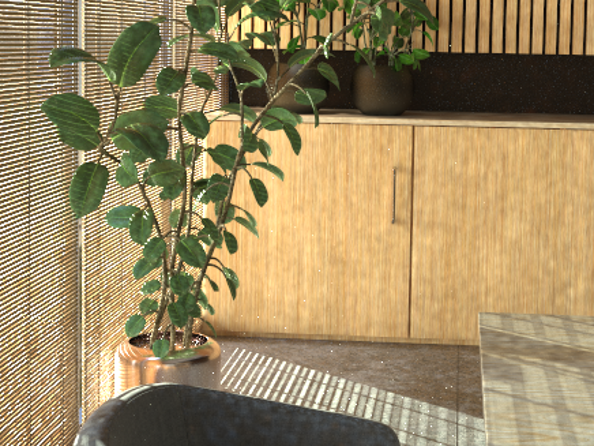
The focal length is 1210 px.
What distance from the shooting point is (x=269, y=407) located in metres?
2.80

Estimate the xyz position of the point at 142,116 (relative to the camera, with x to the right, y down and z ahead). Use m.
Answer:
(-0.54, -0.37, 4.22)

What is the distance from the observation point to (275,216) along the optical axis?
6.84m

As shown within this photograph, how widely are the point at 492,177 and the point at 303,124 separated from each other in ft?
3.59

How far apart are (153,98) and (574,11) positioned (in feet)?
9.24

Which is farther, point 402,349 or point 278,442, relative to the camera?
point 402,349

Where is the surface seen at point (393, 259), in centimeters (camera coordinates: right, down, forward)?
(54, 20, 679)

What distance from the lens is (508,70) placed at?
289 inches

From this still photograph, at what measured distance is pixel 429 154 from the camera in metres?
6.67

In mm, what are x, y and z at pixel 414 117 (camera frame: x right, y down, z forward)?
(664, -591, 6754)

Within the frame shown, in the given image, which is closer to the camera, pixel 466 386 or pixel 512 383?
pixel 512 383

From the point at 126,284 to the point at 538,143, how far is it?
2.51 meters

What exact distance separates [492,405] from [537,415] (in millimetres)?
107

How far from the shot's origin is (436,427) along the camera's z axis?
540 centimetres

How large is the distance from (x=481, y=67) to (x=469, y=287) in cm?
145

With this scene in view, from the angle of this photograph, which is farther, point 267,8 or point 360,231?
point 360,231

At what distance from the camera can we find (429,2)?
23.4 ft

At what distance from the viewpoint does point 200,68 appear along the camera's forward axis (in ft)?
21.9

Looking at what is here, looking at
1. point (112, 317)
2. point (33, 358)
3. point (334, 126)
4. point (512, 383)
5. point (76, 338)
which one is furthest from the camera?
point (334, 126)

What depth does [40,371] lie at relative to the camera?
430cm

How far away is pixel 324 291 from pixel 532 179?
1.32 meters

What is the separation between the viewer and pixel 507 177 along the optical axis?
6632mm

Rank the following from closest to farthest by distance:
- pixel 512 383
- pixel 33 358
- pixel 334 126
pixel 512 383, pixel 33 358, pixel 334 126
